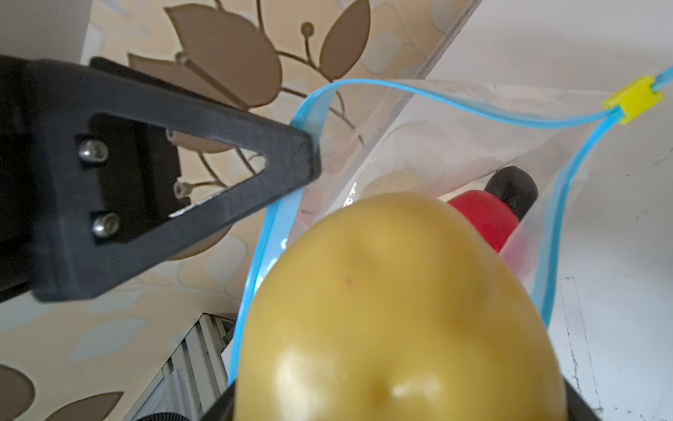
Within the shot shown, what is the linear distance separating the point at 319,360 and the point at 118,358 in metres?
0.583

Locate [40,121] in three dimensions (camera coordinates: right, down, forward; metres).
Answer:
(-0.081, -0.024, 0.118)

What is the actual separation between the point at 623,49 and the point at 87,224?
0.420m

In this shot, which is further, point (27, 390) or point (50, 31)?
point (27, 390)

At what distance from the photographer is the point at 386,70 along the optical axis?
1.748ft

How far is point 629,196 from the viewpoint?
264 millimetres

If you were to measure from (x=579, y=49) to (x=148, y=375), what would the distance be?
67.6cm

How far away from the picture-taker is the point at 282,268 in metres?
0.077

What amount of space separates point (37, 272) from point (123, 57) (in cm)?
32.8

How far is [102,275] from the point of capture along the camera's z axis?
128 mm

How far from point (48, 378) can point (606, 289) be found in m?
0.614

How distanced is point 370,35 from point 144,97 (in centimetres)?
43.6

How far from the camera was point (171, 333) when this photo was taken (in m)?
0.576

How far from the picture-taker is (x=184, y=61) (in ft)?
1.366

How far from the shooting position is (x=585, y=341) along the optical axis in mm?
254

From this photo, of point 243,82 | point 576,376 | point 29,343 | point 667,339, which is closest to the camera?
point 667,339

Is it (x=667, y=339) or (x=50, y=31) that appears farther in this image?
(x=667, y=339)

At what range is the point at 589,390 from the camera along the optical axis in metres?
0.243

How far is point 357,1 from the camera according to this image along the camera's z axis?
466 millimetres

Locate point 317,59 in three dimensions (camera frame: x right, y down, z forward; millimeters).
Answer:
(-21, -184, 478)

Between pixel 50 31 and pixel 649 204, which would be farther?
pixel 649 204

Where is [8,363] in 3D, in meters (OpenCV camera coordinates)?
(-0.354, 0.153, 0.496)

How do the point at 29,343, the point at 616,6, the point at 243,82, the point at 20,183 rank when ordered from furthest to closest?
the point at 29,343, the point at 243,82, the point at 616,6, the point at 20,183
